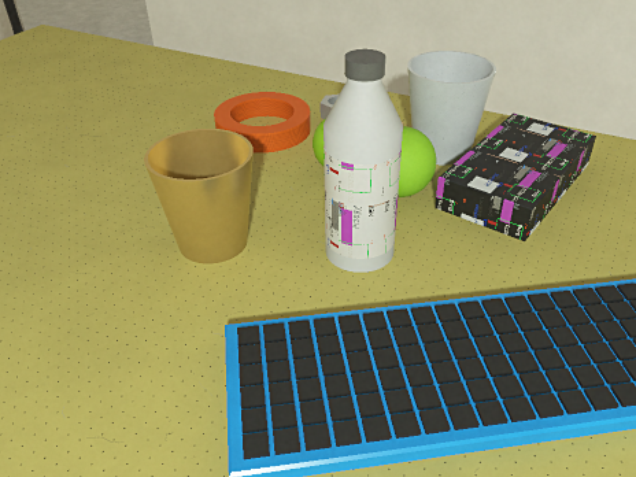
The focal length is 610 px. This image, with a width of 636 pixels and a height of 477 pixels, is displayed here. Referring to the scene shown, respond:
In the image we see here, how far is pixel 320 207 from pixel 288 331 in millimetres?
187

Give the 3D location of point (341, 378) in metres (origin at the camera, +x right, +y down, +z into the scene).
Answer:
(0.016, 0.096, 0.413)

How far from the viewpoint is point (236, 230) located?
53.1 centimetres

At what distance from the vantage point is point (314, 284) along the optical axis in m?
0.518

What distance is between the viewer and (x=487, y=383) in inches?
16.02

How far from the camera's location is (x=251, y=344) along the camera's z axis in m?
0.444

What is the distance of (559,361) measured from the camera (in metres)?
0.421

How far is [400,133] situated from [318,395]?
20.7 centimetres

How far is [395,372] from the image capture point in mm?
416

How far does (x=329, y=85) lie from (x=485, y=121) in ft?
0.734

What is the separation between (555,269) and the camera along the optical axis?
1.729ft

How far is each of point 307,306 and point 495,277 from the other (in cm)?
16.4

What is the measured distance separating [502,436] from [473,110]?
1.190 feet

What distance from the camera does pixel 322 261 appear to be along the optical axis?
543mm

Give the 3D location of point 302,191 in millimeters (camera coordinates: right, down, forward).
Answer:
(-16, -49, 636)

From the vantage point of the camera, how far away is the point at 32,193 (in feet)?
2.103

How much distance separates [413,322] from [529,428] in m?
0.115

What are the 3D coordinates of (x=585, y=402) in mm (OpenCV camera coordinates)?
(176, 107, 392)
